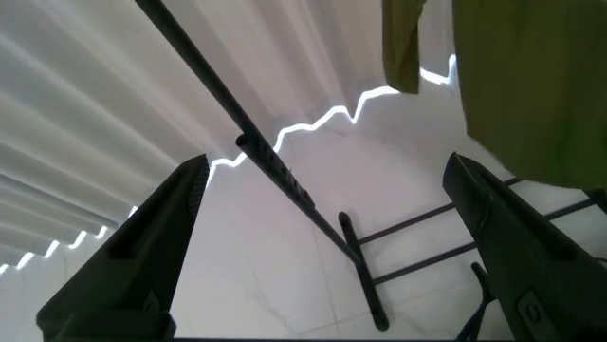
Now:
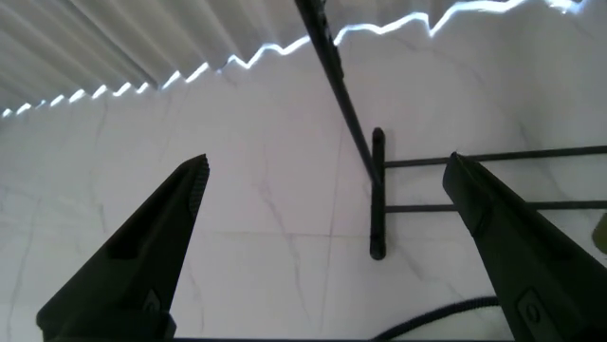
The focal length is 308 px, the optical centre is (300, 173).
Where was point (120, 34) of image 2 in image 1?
[73, 192]
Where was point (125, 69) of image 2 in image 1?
[77, 219]
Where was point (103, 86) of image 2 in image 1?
[55, 242]
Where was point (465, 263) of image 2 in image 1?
[453, 308]
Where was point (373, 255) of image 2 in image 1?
[379, 327]
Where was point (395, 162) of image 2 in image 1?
[366, 238]
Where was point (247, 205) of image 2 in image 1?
[249, 320]
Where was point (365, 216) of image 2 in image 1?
[359, 294]
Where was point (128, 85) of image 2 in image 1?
[84, 233]
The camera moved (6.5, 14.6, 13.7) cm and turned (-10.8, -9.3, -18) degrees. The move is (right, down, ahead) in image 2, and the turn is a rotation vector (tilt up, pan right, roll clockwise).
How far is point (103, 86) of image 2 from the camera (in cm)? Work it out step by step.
In image 1: (55, 242)
Lens distortion: small
With the camera's turn undone = (55, 242) rotated by (10.8, 9.3, 18) degrees = (128, 117)
Parallax in y = 117 - 86 = 31 px
Pixels from centre = 117 - 173 = -56 px
Depth = (focal length * move down - pixels from centre * move ahead) / parallax = (308 * 14.6 - (-56) * 13.7) / 31 = (4496.8 - (-767.2)) / 31 = 5264 / 31 = 169.8 cm
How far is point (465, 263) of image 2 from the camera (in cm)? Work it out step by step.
In image 1: (453, 308)
Lens distortion: small
With the camera's turn undone = (453, 308) rotated by (10.8, 9.3, 18) degrees = (462, 300)
Parallax in y = 300 - 263 = 37 px
Pixels from centre = 300 - 173 = 127 px
Depth = (focal length * move down - pixels from centre * move ahead) / parallax = (308 * 14.6 - 127 * 13.7) / 37 = (4496.8 - 1739.9) / 37 = 2756.9 / 37 = 74.5 cm
